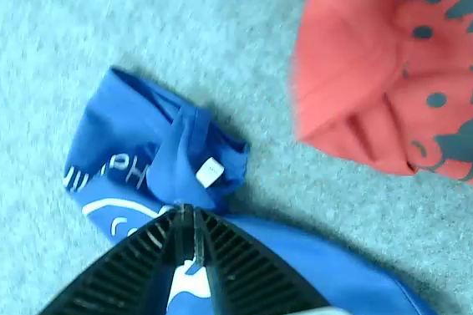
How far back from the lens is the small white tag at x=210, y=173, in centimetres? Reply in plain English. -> Relative to the camera, the small white tag at x=210, y=173 sits at a depth of 24.5 centimetres.
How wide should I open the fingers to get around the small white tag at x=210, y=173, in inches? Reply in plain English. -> Side to side, the width of the small white tag at x=210, y=173 is about 0.7 inches.
